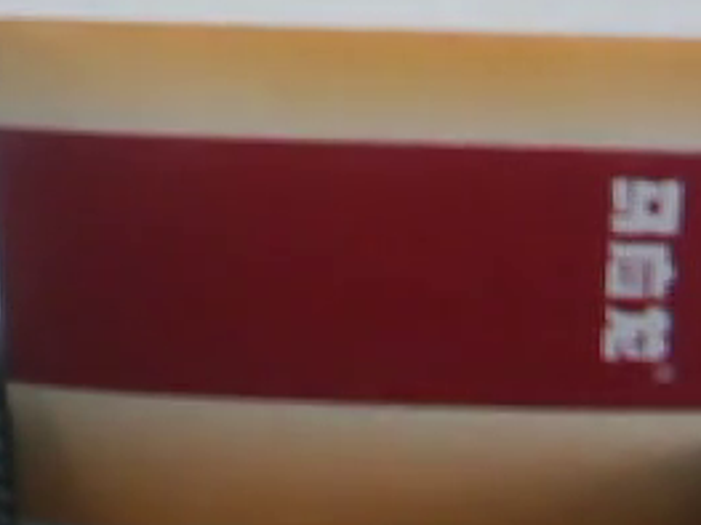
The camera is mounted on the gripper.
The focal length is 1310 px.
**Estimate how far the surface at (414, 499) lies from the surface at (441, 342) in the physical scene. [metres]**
Roughly 0.013 metres.

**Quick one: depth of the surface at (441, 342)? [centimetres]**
Roughly 10.0 centimetres.

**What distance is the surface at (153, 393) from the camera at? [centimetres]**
Roughly 10.2 centimetres.

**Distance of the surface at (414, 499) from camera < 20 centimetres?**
Yes.

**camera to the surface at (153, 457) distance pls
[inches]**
Roughly 4.1 inches.

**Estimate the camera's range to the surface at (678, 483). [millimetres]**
Roughly 104 millimetres.

